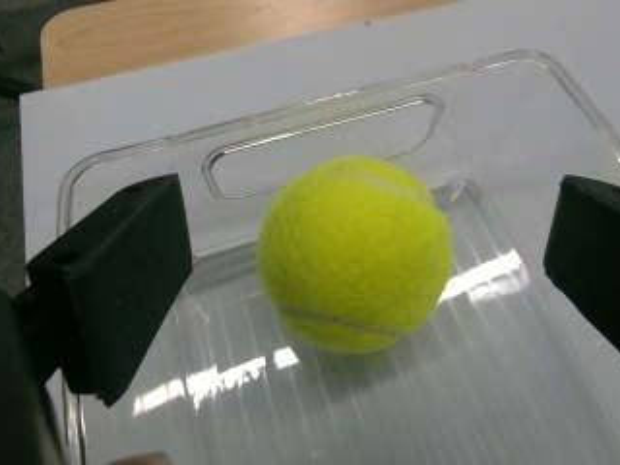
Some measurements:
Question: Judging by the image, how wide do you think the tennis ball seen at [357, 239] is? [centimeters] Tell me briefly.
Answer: The real width of the tennis ball seen at [357, 239] is roughly 5.8 centimeters.

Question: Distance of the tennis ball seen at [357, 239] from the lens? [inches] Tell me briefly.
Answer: In this image, the depth of the tennis ball seen at [357, 239] is roughly 4.7 inches.

